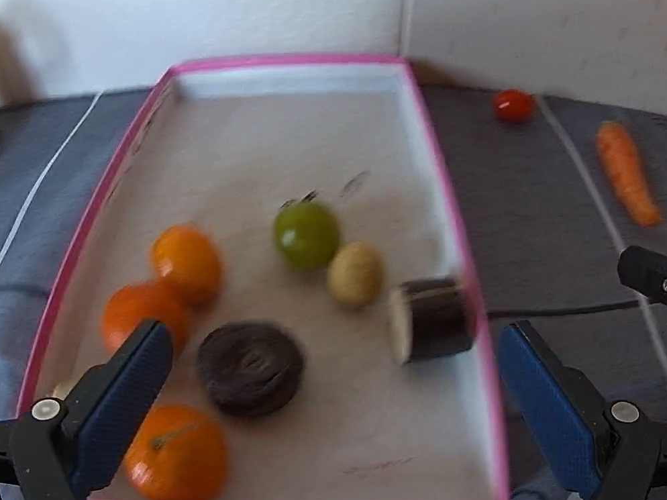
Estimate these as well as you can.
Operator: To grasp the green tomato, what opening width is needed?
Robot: About 1.2 in
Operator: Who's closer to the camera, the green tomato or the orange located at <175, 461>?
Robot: The orange
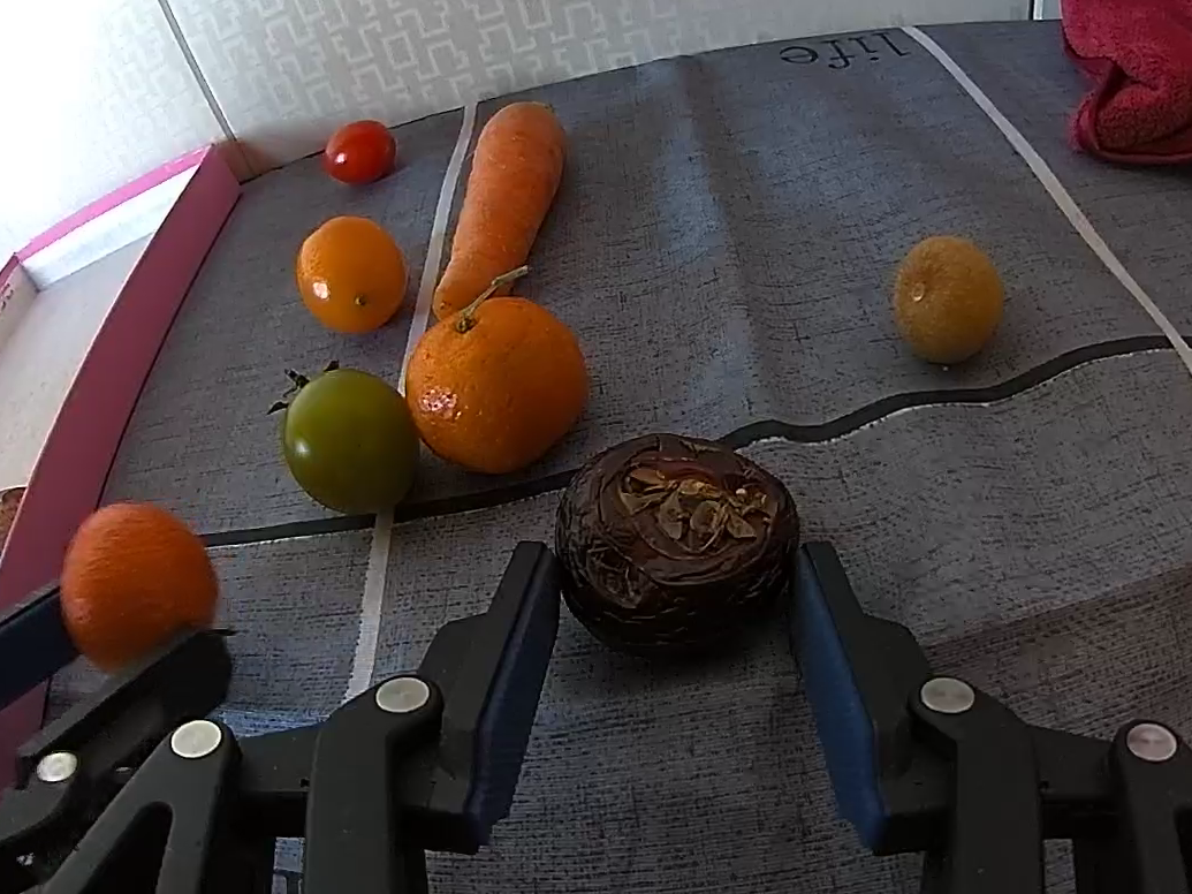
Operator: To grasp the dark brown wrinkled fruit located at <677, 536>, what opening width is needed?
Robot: About 1.6 in
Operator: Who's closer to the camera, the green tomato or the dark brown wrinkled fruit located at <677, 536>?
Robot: The dark brown wrinkled fruit
